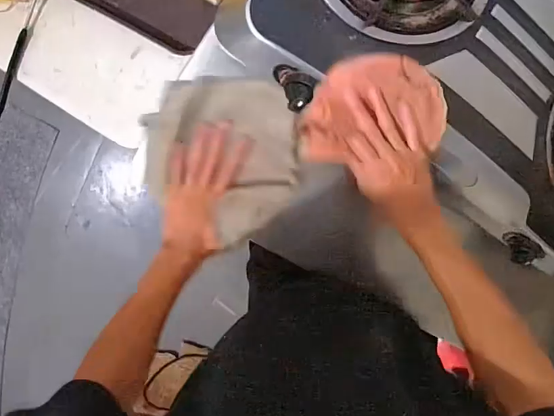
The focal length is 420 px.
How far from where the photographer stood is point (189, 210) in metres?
0.538

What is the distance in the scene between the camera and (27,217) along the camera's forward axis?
134.0cm

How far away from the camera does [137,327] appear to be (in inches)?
17.88

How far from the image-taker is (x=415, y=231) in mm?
461

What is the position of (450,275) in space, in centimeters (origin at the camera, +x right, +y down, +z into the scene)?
(19.3, 7.6, 43.1)

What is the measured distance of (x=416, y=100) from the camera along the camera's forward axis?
45.5cm

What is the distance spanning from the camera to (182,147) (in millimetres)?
530

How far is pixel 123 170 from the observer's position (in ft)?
4.393

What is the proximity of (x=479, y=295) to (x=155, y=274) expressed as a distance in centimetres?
37.7

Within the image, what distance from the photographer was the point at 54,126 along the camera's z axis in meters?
1.272

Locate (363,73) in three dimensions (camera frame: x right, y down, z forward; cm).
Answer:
(9.5, -15.4, 44.9)

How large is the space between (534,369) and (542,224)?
0.293m

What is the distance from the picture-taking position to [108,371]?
16.63 inches

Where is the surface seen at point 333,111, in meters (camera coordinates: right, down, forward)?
(0.062, -0.110, 0.464)
